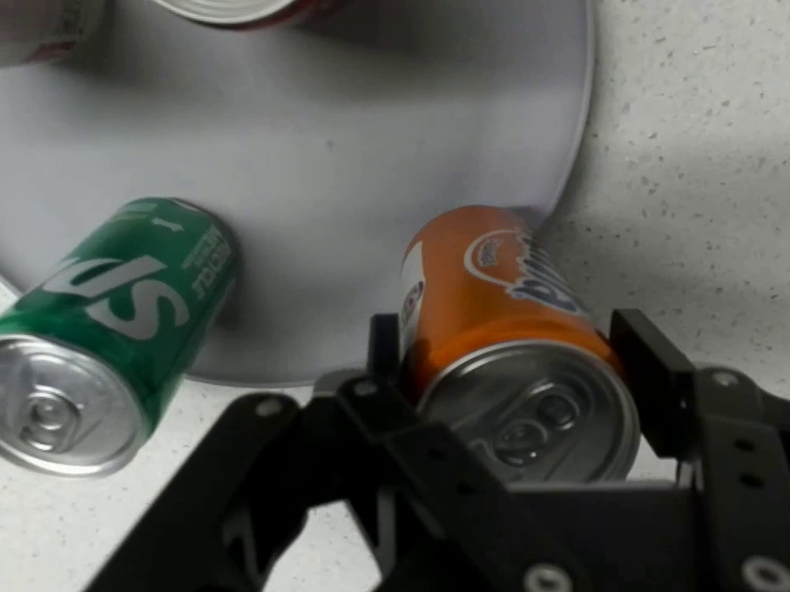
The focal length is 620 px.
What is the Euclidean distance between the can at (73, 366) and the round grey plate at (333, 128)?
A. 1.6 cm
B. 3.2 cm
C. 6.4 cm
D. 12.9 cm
D.
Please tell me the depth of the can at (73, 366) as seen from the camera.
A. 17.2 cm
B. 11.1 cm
A.
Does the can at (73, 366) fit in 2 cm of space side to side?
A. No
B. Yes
A.
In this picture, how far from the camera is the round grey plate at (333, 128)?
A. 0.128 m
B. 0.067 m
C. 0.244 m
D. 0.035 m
C.
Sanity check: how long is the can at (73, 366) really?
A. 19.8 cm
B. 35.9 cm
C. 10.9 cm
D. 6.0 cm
C.
